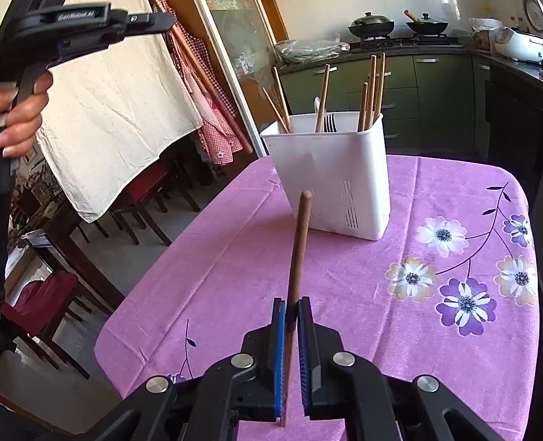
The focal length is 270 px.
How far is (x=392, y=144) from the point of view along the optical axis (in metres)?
1.713

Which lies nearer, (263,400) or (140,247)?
(263,400)

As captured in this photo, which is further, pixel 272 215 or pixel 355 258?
pixel 272 215

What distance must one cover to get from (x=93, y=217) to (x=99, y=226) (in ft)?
6.787

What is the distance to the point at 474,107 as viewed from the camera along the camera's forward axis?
50.23 inches

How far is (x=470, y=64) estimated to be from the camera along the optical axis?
1.108 m

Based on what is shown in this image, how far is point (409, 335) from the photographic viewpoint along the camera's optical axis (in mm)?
228

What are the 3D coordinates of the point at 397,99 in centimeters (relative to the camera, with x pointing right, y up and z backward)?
(78.7, 79.0, -147.9)

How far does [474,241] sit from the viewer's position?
27.7 cm

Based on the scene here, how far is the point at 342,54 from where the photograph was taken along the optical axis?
4.774 feet

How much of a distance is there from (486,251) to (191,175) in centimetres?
251.0

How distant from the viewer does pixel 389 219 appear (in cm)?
36.0

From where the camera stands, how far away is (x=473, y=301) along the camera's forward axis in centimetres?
22.2

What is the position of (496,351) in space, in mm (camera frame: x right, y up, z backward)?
(217, -122, -170)

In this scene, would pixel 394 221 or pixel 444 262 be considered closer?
pixel 444 262

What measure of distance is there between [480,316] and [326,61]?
1.670 meters

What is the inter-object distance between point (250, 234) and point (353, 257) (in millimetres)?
180

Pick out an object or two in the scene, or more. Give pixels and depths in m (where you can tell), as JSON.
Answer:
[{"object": "pink cloth", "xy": [377, 305], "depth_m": 0.269}, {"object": "metal fork", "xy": [330, 123], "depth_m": 0.315}, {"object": "single brown chopstick", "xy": [298, 252]}, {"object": "white utensil holder", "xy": [333, 182], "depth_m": 0.310}]
